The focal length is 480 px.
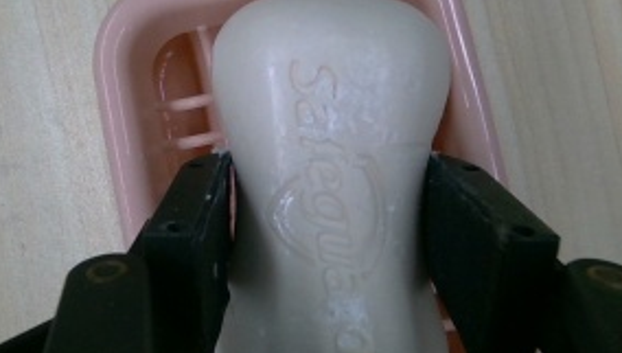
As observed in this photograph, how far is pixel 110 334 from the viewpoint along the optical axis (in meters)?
0.05

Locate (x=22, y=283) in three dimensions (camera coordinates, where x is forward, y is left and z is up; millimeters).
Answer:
(132, 82, -31)

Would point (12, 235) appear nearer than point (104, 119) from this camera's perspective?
No

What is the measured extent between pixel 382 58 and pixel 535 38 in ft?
0.29

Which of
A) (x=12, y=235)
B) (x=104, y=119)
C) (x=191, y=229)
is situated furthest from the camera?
(x=12, y=235)

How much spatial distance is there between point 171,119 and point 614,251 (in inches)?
5.17

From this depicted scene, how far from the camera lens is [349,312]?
7.6cm

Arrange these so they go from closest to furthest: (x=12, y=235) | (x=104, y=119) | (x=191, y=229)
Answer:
1. (x=191, y=229)
2. (x=104, y=119)
3. (x=12, y=235)

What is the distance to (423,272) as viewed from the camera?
0.278 ft

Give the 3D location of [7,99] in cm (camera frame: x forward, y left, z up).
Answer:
(13.1, 8.8, 2.2)

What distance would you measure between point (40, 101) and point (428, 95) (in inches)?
4.35

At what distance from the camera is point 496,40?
0.465ft

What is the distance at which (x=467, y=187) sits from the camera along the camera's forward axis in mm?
79

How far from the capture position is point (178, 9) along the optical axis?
10.3 cm

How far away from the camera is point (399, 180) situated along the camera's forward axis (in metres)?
0.08

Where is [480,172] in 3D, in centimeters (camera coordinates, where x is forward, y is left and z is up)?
(8.5, -2.9, 0.1)

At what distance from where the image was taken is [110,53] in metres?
0.10

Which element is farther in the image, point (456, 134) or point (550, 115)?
point (550, 115)

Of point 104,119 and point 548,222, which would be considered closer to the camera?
point 104,119

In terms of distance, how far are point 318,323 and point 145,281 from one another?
0.092 ft

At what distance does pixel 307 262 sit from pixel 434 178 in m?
0.03

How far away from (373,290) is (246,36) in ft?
0.15

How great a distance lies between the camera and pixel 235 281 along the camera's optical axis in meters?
0.08
